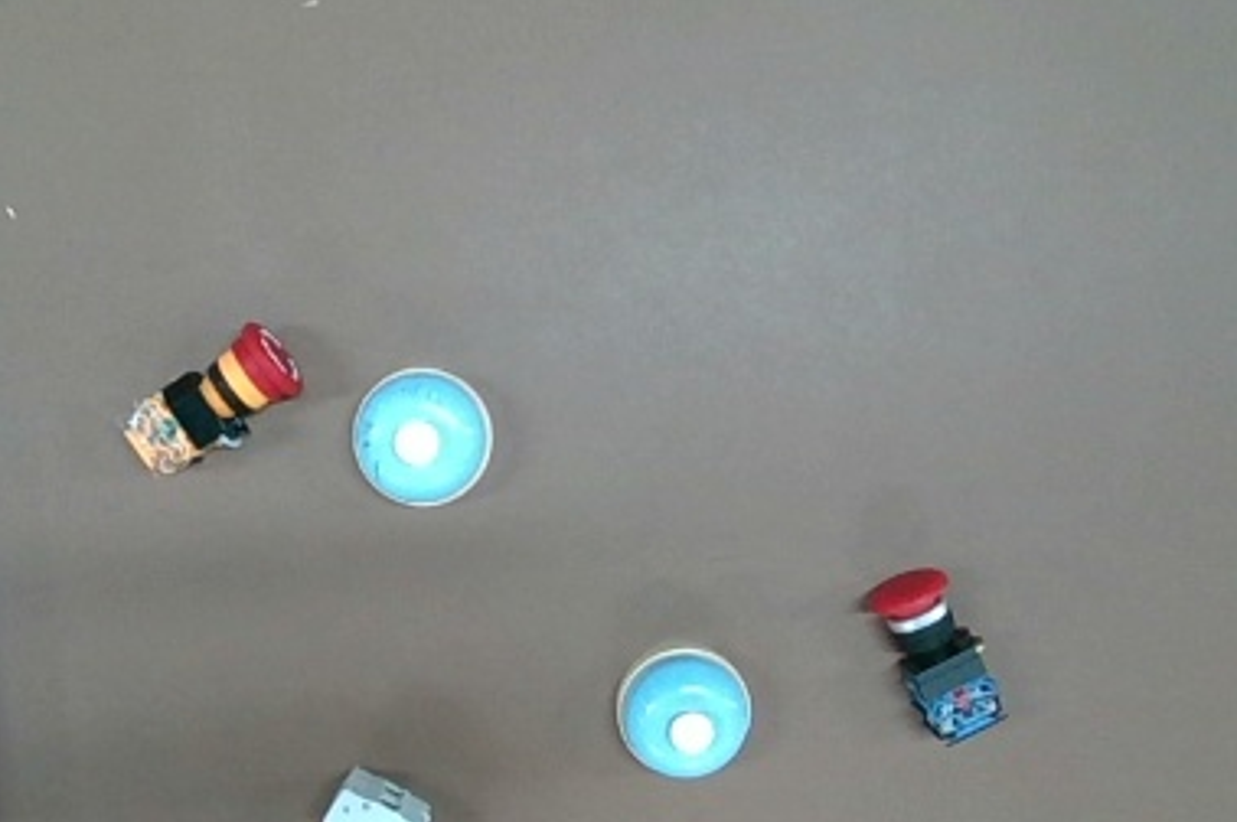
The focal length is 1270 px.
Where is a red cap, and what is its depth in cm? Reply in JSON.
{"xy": [905, 595], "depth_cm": 58.8}
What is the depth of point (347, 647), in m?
0.610
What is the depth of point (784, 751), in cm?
62.3
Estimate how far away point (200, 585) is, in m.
0.604
